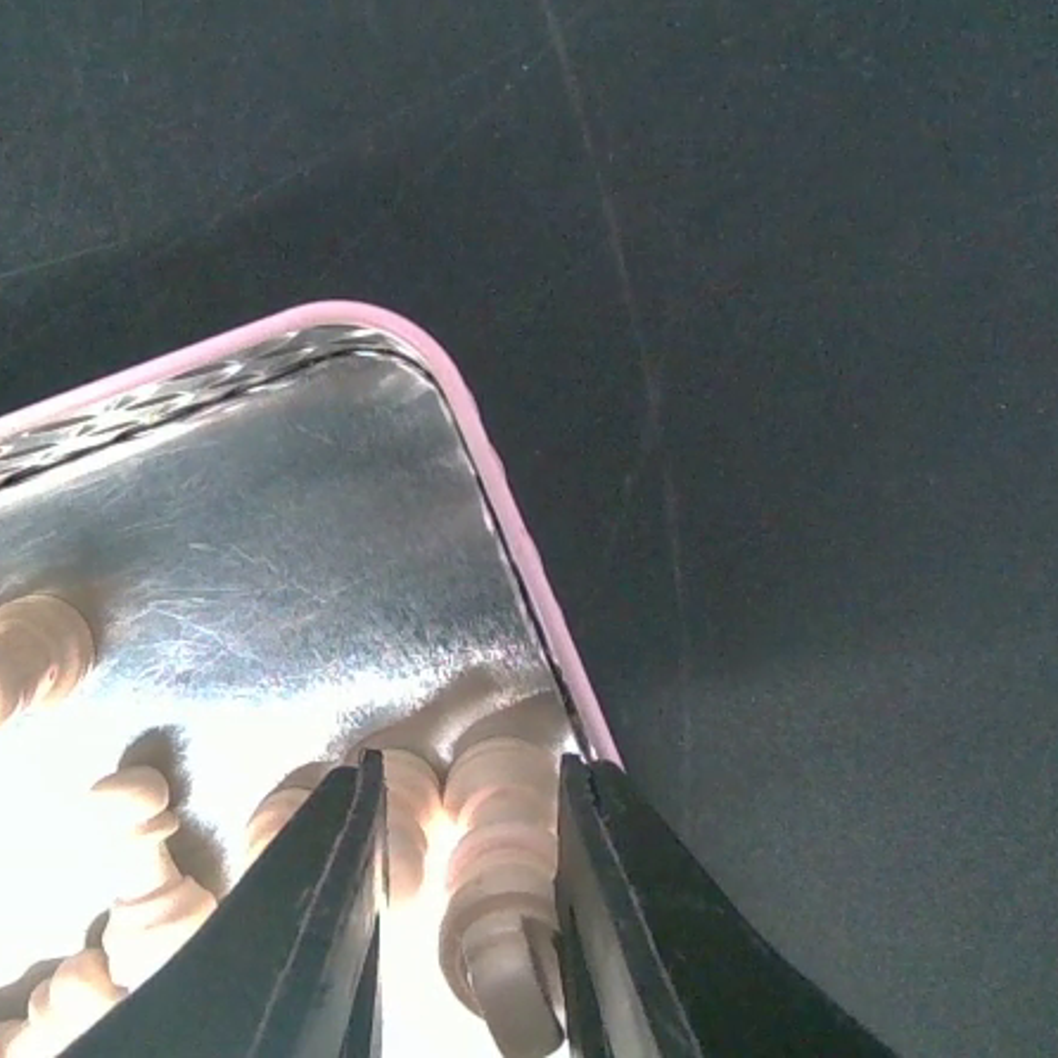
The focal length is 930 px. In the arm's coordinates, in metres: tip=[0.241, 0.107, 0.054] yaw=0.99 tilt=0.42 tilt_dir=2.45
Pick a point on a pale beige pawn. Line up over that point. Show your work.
Pale beige pawn: pixel (27, 655)
Spot straight below the gripper: (458, 705)
Gap right in the picture ≈ -0.058 m
Gap up in the picture ≈ 0.011 m
Picture right, in the arm's axes = (cos(yaw), sin(yaw)) = (cos(0.99), sin(0.99)) = (0.549, 0.836)
Picture up, in the arm's axes = (-sin(yaw), cos(yaw)) = (-0.836, 0.549)
Move = gap right × picture right + gap up × picture up = -0.058 × (0.549, 0.836) + 0.011 × (-0.836, 0.549) = (-0.041, -0.042) m
Target = tip + move = (0.241, 0.107) + (-0.041, -0.042) = (0.200, 0.065) m
Length of the move = √((-0.041)² + (-0.042)²) = 0.059 m
Lined up already (within 0.02 m)? 0.059 ≥ 0.02, so no
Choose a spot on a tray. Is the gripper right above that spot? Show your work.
Tray: pixel (276, 518)
Spot straight below the gripper: (458, 705)
Gap right in the picture ≈ -0.026 m
Gap up in the picture ≈ 0.029 m
Picture right, in the arm's axes = (cos(yaw), sin(yaw)) = (cos(0.99), sin(0.99)) = (0.549, 0.836)
Picture up, in the arm's axes = (-sin(yaw), cos(yaw)) = (-0.836, 0.549)
Move = gap right × picture right + gap up × picture up = -0.026 × (0.549, 0.836) + 0.029 × (-0.836, 0.549) = (-0.039, -0.006) m
Target = tip + move = (0.241, 0.107) + (-0.039, -0.006) = (0.202, 0.101) m
Length of the move = √((-0.039)² + (-0.006)²) = 0.039 m
Lined up (within 0.02 m)? 0.039 ≥ 0.02, so no
